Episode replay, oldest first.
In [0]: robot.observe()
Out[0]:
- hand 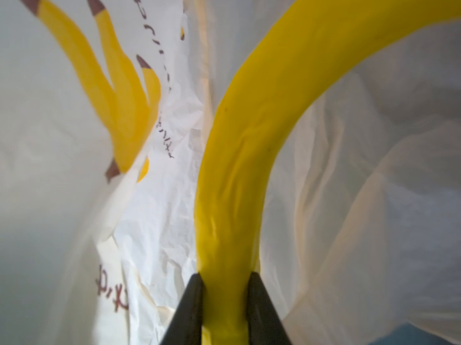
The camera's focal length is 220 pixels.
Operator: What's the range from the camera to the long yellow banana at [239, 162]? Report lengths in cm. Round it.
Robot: 7 centimeters.
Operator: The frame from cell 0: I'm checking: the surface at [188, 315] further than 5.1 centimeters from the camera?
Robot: Yes.
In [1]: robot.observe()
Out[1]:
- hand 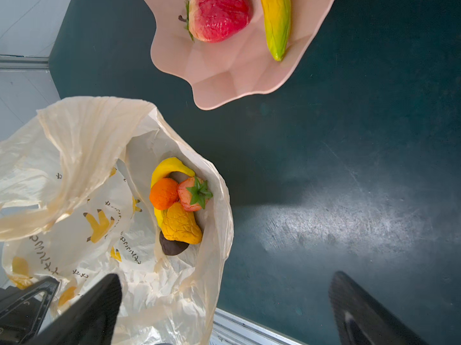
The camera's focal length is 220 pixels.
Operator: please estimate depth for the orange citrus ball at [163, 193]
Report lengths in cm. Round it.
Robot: 40 centimeters.
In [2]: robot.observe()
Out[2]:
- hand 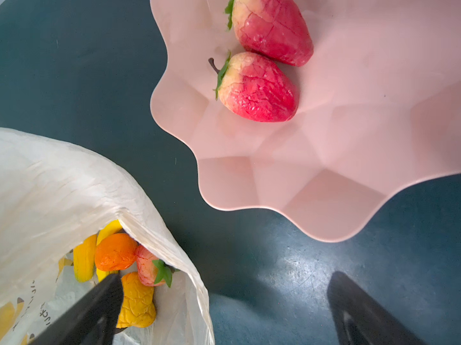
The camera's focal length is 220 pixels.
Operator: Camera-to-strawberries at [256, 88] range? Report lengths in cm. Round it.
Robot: 17 centimeters.
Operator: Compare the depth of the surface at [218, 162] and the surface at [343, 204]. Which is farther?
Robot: The surface at [218, 162].
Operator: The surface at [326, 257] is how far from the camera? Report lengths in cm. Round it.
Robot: 22 centimeters.
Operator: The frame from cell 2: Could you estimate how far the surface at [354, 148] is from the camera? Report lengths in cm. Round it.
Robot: 17 centimeters.
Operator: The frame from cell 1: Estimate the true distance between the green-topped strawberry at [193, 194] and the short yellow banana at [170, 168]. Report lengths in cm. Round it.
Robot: 8 centimeters.
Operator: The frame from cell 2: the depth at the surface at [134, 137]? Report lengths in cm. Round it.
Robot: 32 centimeters.
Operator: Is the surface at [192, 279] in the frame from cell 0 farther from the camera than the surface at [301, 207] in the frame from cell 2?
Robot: No.
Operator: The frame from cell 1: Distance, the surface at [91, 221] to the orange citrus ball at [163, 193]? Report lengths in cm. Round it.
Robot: 12 centimeters.
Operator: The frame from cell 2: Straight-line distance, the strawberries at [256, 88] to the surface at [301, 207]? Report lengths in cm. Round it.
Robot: 9 centimeters.
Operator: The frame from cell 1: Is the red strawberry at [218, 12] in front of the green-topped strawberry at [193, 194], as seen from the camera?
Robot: Yes.
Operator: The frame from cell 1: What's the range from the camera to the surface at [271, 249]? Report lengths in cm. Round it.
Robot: 34 centimeters.
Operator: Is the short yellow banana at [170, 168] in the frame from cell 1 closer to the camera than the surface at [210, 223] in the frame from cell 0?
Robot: No.
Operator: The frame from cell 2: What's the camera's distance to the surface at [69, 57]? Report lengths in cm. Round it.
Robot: 36 centimeters.
